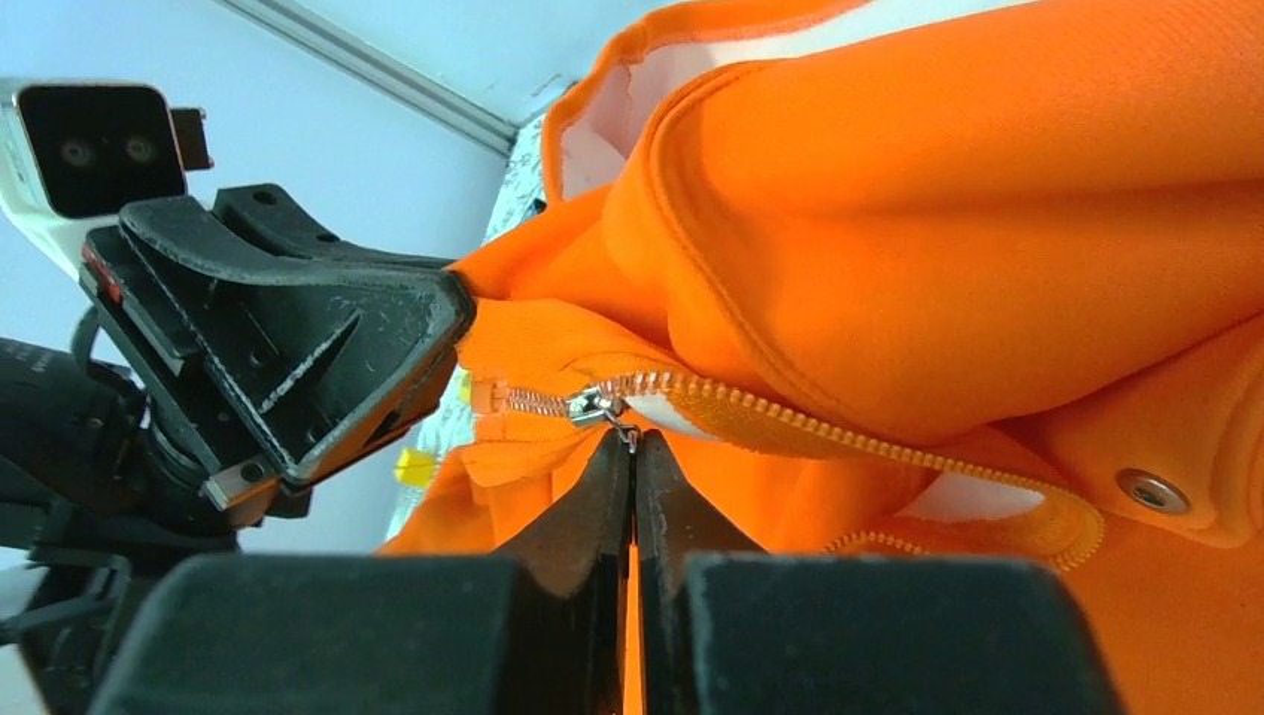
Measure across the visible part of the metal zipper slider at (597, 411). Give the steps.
Physical span ≈ 1.7 cm
Opposite edges: (570, 398), (638, 431)
Span in pixels = √((638 - 570)² + (431 - 398)²) = 76 px
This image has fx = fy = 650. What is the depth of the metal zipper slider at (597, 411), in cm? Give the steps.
Distance = focal length × physical span / span in pixels = 650 × 1.7 / 76 = 14.5 cm
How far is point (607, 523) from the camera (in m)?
0.091
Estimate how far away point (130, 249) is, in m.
0.198
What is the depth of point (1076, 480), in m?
0.153
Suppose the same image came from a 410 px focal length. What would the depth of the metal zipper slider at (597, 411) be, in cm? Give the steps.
Distance = focal length × physical span / span in pixels = 410 × 1.7 / 76 = 9.2 cm
